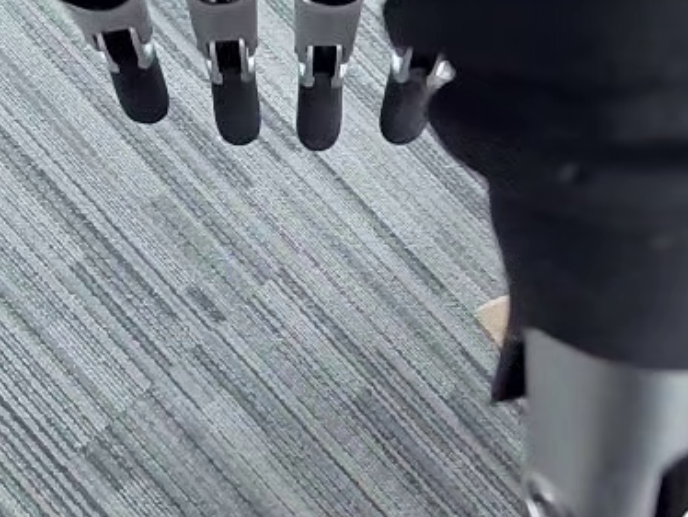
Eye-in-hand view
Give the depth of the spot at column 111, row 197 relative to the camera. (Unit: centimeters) Approx. 54.8 cm.
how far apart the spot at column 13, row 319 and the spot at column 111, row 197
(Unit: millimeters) Approx. 146 mm.
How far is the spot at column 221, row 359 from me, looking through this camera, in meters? Approx. 0.542 m.
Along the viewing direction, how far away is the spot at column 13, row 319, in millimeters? Approx. 488 mm.
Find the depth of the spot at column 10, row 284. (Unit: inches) Approx. 19.5 in.
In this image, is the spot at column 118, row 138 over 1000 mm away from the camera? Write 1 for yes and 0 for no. 0
